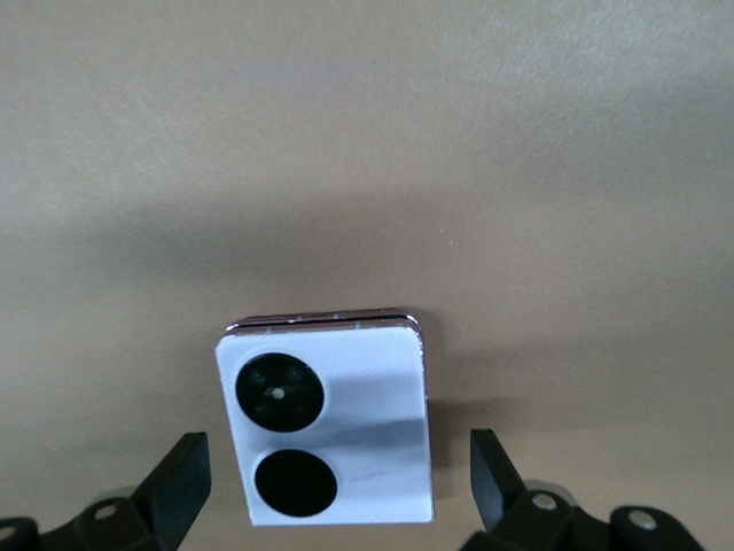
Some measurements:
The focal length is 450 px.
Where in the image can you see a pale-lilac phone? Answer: <327, 431>
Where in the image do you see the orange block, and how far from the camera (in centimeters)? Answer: can't see any orange block
